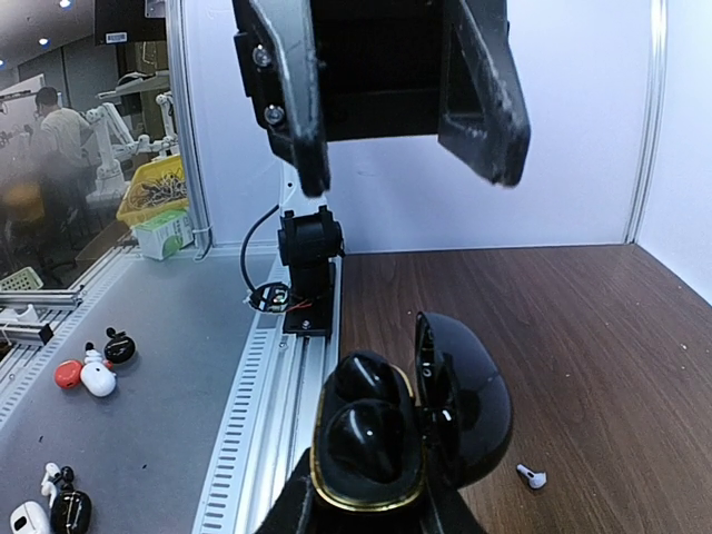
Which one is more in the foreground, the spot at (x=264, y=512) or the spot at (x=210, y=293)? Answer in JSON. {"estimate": "spot at (x=264, y=512)"}
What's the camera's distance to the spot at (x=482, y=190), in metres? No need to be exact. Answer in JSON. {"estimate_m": 0.73}
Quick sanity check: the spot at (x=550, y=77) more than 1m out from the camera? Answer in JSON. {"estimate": false}
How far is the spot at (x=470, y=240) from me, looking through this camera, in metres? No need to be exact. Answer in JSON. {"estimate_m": 0.78}
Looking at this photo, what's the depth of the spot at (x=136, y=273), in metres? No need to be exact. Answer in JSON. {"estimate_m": 0.68}
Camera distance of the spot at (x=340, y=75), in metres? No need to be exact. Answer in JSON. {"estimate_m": 0.12}
